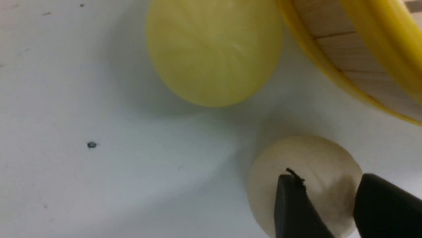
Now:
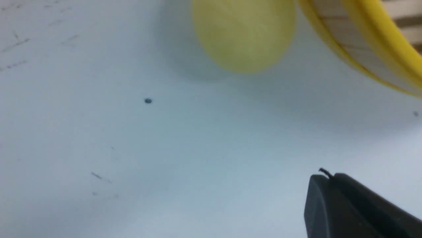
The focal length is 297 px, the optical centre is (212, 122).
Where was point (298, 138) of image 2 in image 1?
hidden
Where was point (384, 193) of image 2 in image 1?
out of view
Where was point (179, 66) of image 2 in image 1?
[133, 99]
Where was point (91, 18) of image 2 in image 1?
[15, 38]
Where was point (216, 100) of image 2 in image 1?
[183, 143]
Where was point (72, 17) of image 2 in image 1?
out of view
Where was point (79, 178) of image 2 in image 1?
out of view
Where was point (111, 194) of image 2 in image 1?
out of view
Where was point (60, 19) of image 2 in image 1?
out of view
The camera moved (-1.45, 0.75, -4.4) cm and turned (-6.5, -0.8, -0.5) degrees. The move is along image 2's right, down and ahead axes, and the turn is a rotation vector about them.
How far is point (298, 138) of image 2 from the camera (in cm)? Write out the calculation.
Same point in image 1: hidden, so can't triangulate
Depth ≈ 19.8 cm
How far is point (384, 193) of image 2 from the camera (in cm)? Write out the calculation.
Same point in image 1: out of view, so can't triangulate
Depth ≈ 21.4 cm
